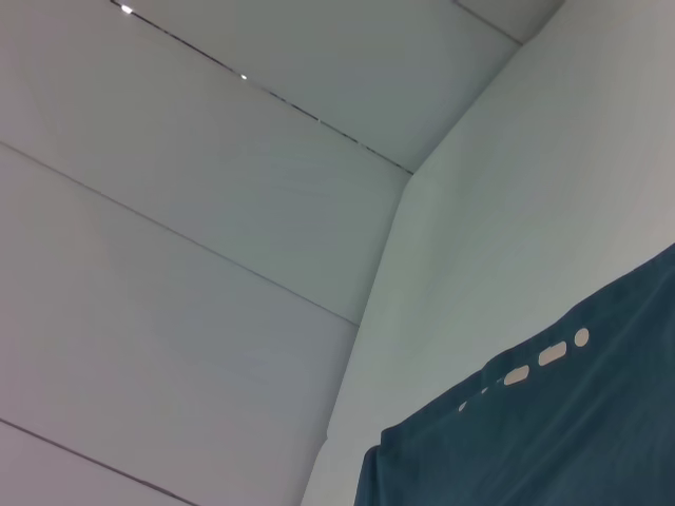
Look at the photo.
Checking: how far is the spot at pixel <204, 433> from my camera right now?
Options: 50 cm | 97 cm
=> 97 cm
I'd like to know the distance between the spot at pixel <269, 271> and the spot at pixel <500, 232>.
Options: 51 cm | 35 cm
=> 51 cm
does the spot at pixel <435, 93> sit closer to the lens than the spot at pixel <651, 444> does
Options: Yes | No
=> No
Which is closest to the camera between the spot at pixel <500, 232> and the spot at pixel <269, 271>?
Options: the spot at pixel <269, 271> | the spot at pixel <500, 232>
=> the spot at pixel <500, 232>
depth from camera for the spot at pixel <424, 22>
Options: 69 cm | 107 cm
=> 107 cm
